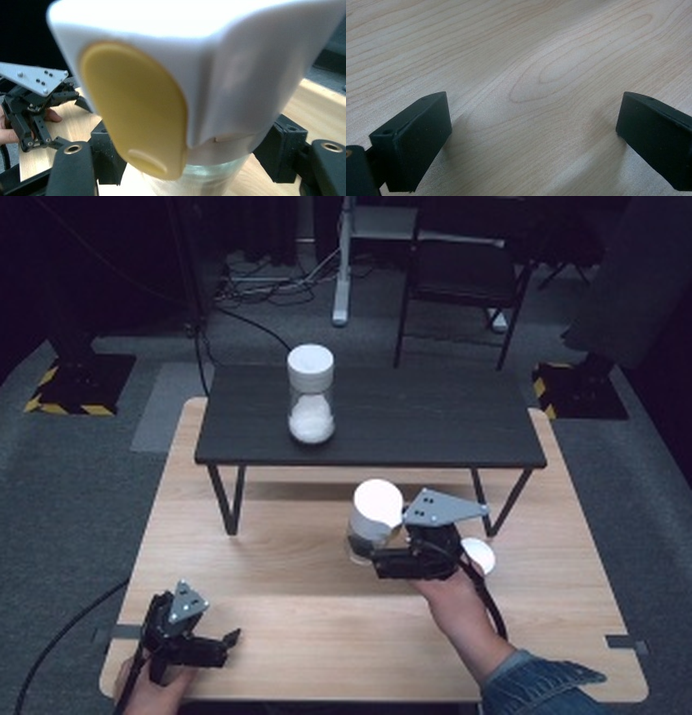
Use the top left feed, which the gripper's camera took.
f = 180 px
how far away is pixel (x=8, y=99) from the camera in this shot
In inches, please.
11.2 in
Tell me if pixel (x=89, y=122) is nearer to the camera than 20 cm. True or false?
False
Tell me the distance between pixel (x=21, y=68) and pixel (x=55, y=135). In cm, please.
12.5 cm
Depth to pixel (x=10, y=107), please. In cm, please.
28.0 cm
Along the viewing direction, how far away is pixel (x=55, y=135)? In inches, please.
12.7 in
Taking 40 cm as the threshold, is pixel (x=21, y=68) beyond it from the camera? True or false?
False
